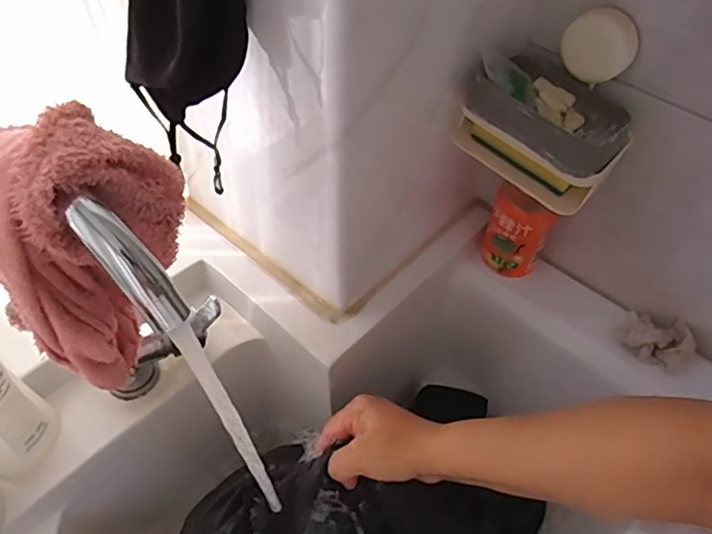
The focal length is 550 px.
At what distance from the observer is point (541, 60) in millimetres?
477

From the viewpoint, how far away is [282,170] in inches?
18.39

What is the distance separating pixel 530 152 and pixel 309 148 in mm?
175

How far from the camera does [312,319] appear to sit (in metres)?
0.54

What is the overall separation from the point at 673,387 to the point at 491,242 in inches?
8.78

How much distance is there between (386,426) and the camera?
0.44 m

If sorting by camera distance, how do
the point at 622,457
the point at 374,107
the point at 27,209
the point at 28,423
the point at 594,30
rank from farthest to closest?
the point at 374,107 > the point at 28,423 > the point at 594,30 > the point at 622,457 > the point at 27,209

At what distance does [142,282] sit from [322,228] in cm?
21.2

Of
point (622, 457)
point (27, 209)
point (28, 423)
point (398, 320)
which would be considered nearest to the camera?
point (27, 209)

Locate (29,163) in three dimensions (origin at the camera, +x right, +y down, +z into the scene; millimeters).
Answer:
(-153, -49, 262)

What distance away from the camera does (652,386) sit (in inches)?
21.35

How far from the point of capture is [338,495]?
17.87 inches

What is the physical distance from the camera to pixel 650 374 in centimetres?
54.2

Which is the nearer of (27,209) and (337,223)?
(27,209)

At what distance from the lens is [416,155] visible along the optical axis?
0.62 meters

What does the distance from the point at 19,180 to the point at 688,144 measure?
46.6 cm

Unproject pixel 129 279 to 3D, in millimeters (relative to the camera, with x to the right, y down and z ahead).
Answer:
(-115, 6, 283)

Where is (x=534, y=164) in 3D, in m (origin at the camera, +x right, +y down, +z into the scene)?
(0.148, -0.085, 0.453)

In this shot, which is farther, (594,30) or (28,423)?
(28,423)

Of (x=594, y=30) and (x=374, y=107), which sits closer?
(x=594, y=30)

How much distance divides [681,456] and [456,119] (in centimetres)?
31.1

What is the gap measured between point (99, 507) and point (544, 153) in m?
0.51

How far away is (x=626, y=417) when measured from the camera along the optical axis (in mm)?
376
